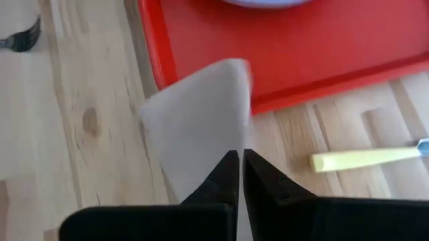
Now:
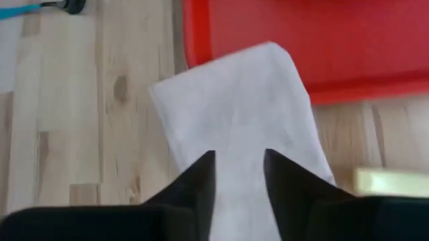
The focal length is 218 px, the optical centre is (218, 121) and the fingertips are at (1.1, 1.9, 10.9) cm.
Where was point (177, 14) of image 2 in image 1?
[138, 43]
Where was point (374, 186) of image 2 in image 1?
[325, 165]
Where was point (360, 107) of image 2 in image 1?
[305, 107]
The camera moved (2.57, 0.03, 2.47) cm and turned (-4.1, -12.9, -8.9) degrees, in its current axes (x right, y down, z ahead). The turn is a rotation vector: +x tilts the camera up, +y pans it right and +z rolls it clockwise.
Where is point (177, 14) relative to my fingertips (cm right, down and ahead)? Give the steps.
Match in image 1: (138, 43)
Lens distortion: small
Without the rotation = (138, 43) rotated by (4.1, 12.9, 8.9) degrees = (202, 22)
Disparity in x = 202 − 177 = 25 px
Pixels from centre = 202 − 218 = -16 px
Depth = (focal length × move right − pixels from centre × move ahead) ÷ disparity = (218 × 2.57 − (-16) × 2.47) ÷ 25 = (560.26 − (-39.52)) ÷ 25 = 599.78 ÷ 25 = 24.0 cm
Right of the camera = (x − centre x) × depth ÷ focal length = (177 − 218) × 24.0 ÷ 218 = -4.5 cm
Down from the camera = (y − centre y) × depth ÷ focal length = (14 − 121) × 24.0 ÷ 218 = -11.8 cm
Offset = (right, down, depth) − fingertips = (-4.5, -11.8, 24.0) − (1.1, 1.9, 10.9) = (-5.6, -13.7, 13.1) cm
Would the fingertips close on that exact spot? no
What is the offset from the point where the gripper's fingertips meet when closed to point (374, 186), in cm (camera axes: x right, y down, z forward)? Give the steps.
Match in image 1: (325, 165)
Lens distortion: small, but the shift is too small to rely on once the turn is undone
Estimated depth ≈ 16.3 cm
Right of the camera = (x − centre x) × depth ÷ focal length = (374 − 218) × 16.3 ÷ 218 = 11.7 cm
Down from the camera = (y − centre y) × depth ÷ focal length = (186 − 121) × 16.3 ÷ 218 = 4.9 cm
Offset = (right, down, depth) − fingertips = (11.7, 4.9, 16.3) − (1.1, 1.9, 10.9) = (10.6, 3.0, 5.4) cm
Would the fingertips close on that exact spot? no
